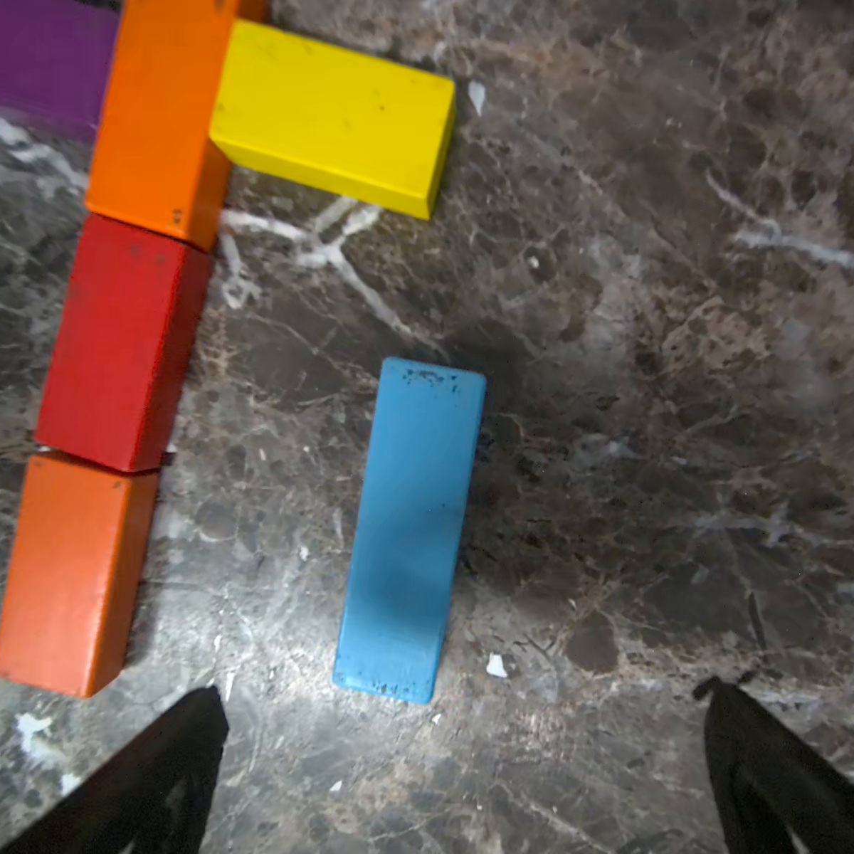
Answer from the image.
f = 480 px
[INFO] the blue block near [410, 529] left/right from fingers: Left by 1.3 cm.
[INFO] the blue block near [410, 529] forward offset from the fingertips along the approach axis: 4.4 cm.
[INFO] the blue block near [410, 529] offset above or below gripper aim (wrist camera): Up by 0.9 cm.
